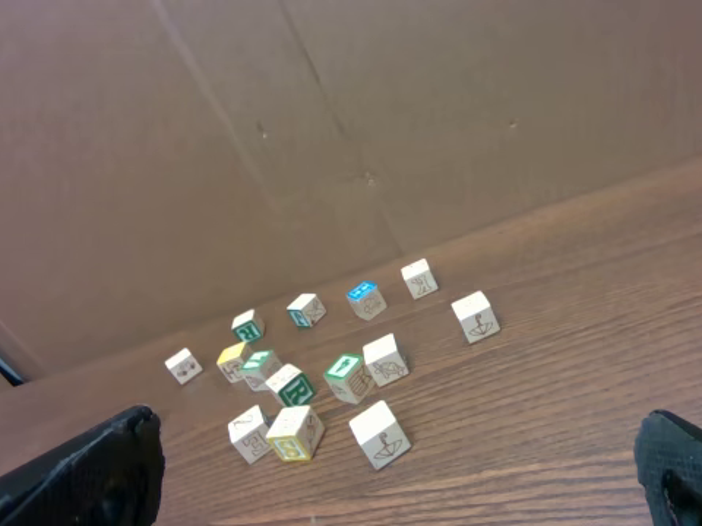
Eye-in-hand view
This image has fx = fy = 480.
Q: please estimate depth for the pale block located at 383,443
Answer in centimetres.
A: 33.3 centimetres
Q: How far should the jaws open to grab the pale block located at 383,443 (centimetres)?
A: 2.9 centimetres
